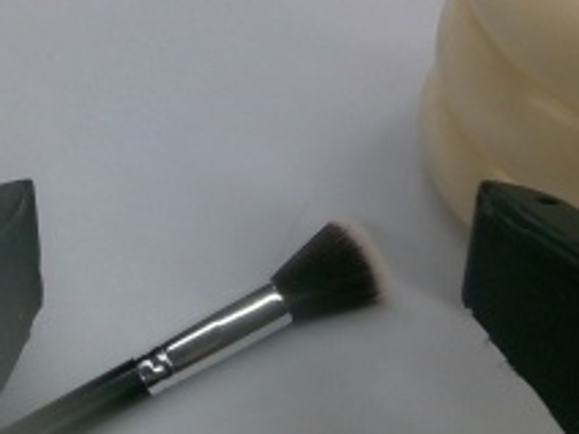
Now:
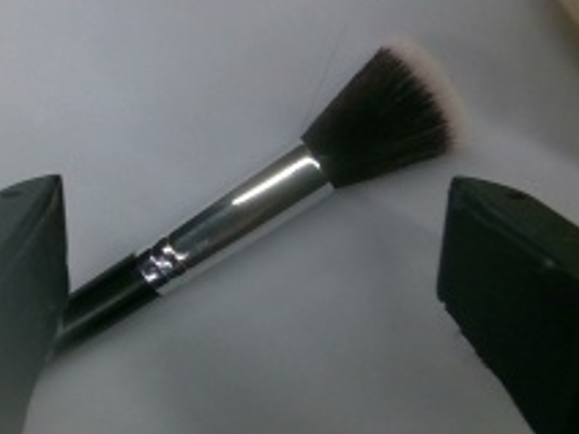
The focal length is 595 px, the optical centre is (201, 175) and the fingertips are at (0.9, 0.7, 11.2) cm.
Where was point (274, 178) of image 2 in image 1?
[248, 308]
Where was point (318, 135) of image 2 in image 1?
[285, 275]
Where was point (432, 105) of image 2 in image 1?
[367, 264]
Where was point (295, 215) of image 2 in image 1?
[263, 338]
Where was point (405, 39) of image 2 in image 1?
[347, 219]
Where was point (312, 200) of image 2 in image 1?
[276, 326]
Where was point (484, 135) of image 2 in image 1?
[403, 292]
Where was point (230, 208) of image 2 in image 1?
[214, 326]
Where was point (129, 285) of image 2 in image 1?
[121, 386]
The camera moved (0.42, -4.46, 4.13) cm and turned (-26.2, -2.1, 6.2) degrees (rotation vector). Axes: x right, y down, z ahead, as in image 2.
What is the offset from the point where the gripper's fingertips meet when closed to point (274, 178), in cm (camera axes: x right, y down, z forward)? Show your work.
Same point in image 1: (248, 308)
Lens distortion: small
Without the rotation = (248, 308) rotated by (26.2, 2.1, -6.2) degrees = (270, 24)
Disparity in y = 24 - 178 = -154 px
Pixels from centre = 24 - 175 = -151 px
Depth = (focal length * move down - pixels from centre * move ahead) / disparity = (595 * (-4.46) - (-151) * 4.13) / (-154) = (-2653.7 - (-623.63)) / (-154) = -2030.07 / (-154) = 13.2 cm
Right of the camera = (x - centre x) * depth / focal length = (274 - 201) * 13.2 / 595 = 1.6 cm
Down from the camera = (y - centre y) * depth / focal length = (178 - 175) * 13.2 / 595 = 0.1 cm
Offset = (right, down, depth) - fingertips = (1.6, 0.1, 13.2) - (0.9, 0.7, 11.2) = (0.7, -0.6, 2.0) cm
If I closed now, would that point be between the fingertips? no
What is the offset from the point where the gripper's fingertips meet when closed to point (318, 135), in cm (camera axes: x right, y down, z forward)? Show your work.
Same point in image 1: (285, 275)
Lens distortion: small
Without the rotation = (285, 275) rotated by (26.2, 2.1, -6.2) degrees = (306, -14)
Disparity in y = -14 - 135 = -149 px
Pixels from centre = -14 - 175 = -189 px
Depth = (focal length * move down - pixels from centre * move ahead) / disparity = (595 * (-4.46) - (-189) * 4.13) / (-149) = (-2653.7 - (-780.57)) / (-149) = -1873.13 / (-149) = 12.6 cm
Right of the camera = (x - centre x) * depth / focal length = (318 - 201) * 12.6 / 595 = 2.5 cm
Down from the camera = (y - centre y) * depth / focal length = (135 - 175) * 12.6 / 595 = -0.8 cm
Offset = (right, down, depth) - fingertips = (2.5, -0.8, 12.6) - (0.9, 0.7, 11.2) = (1.6, -1.5, 1.4) cm
If I closed now, would that point be between the fingertips? no
